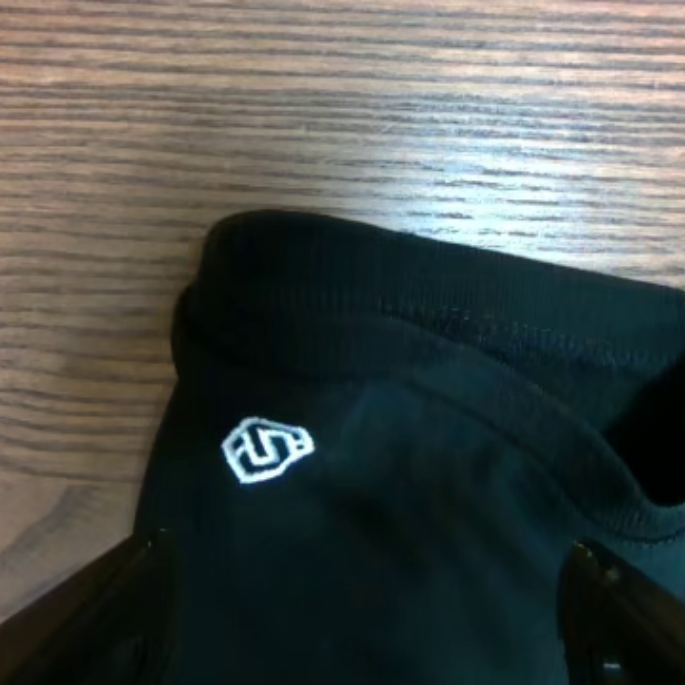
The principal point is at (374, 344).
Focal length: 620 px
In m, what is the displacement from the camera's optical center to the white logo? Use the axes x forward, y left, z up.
(0.140, 0.024, -0.023)
